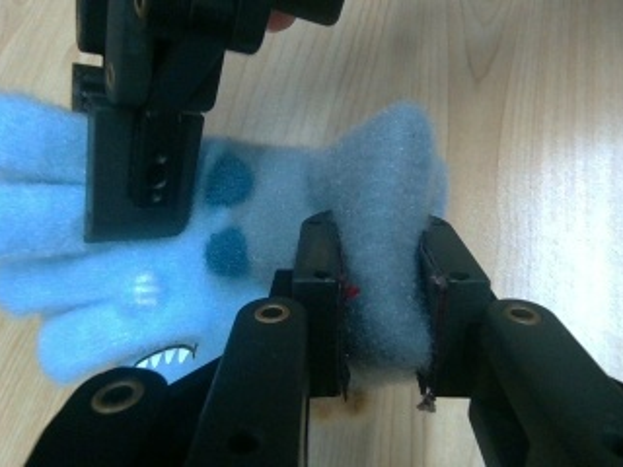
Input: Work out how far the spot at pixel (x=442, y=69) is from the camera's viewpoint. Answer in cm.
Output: Around 18.5 cm.
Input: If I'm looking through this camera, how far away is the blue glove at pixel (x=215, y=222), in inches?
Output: Around 4.0 in.
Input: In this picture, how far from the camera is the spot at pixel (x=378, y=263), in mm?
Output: Around 85 mm.
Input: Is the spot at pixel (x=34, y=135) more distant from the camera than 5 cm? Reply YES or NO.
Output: YES.
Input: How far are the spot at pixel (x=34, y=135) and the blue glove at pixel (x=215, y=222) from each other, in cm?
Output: Around 4.8 cm.
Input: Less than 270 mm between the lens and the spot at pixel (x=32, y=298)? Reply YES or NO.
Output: YES.
